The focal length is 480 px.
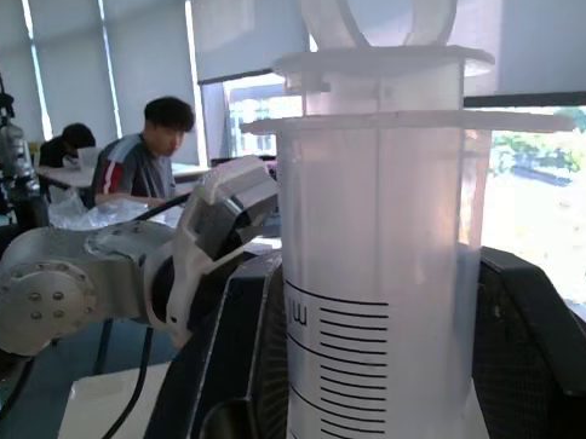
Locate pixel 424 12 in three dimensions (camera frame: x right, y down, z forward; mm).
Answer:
(22, -35, 81)

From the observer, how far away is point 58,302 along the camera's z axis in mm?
269

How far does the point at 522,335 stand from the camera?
65 mm

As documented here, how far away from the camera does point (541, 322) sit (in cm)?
6.4

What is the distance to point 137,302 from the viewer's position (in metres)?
0.276

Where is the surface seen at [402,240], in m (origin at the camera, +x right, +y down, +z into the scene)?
(0.017, 0.003, 0.072)

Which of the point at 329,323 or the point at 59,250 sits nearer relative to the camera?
the point at 329,323

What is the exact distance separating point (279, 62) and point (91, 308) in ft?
0.798

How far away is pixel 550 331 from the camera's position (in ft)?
0.206

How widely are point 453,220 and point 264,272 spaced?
0.034m

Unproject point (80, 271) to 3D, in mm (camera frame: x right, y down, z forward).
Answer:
(-119, 29, 270)

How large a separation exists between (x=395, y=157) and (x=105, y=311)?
255mm

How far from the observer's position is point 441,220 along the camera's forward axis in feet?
0.236

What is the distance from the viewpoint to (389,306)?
0.074 meters

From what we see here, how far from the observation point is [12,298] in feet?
0.870

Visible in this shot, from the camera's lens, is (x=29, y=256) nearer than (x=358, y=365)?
No

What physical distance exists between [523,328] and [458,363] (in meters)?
0.018

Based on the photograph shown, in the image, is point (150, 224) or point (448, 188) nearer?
point (448, 188)

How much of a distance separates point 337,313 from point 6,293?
0.826 feet

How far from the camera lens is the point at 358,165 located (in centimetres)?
7.2
